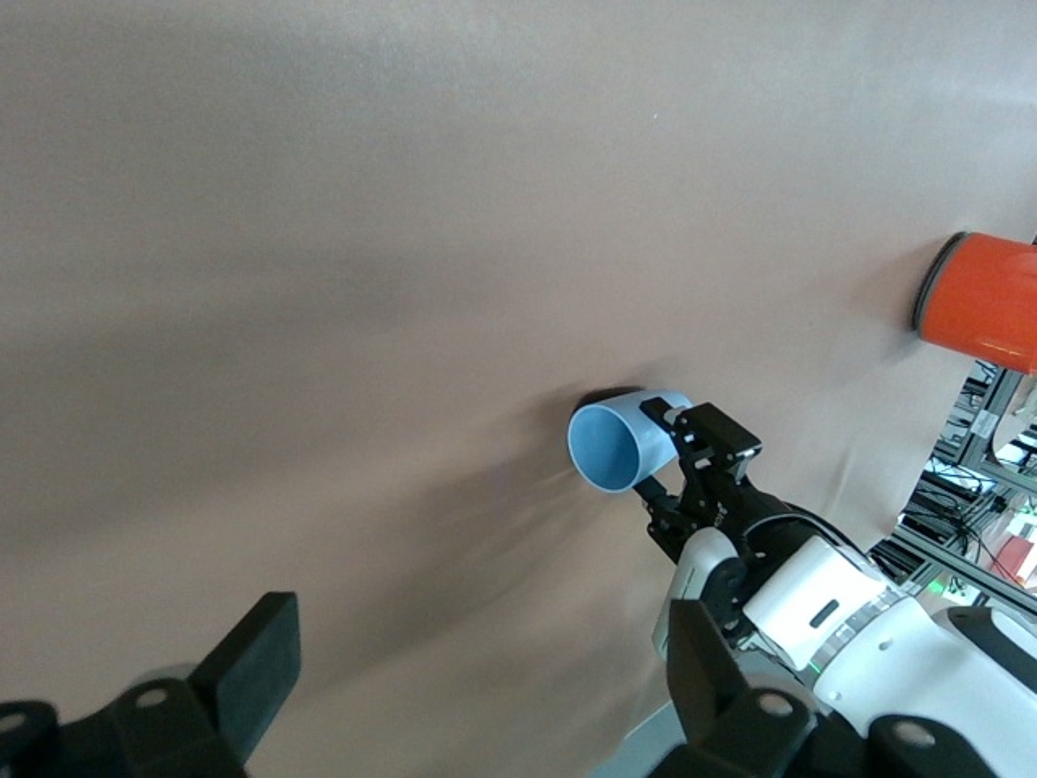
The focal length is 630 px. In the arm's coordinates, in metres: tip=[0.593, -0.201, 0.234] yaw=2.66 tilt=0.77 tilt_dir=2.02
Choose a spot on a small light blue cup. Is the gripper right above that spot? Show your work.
Small light blue cup: pixel (618, 446)
Where the gripper would land: (220, 341)
Error right in the picture ≈ 0.286 m
Error up in the picture ≈ -0.180 m
Picture right, in the arm's axes = (cos(yaw), sin(yaw)) = (cos(2.66), sin(2.66)) = (-0.886, 0.463)
Picture up, in the arm's axes = (-sin(yaw), cos(yaw)) = (-0.463, -0.886)
Move = error right × picture right + error up × picture up = 0.286 × (-0.886, 0.463) + (-0.180) × (-0.463, -0.886) = (-0.170, 0.292) m
Goal = tip + move = (0.593, -0.201) + (-0.170, 0.292) = (0.423, 0.091) m
Distance to move = √((-0.170)² + 0.292²) = 0.338 m
Lined up (within 0.02 m)? 0.338 ≥ 0.02, so no
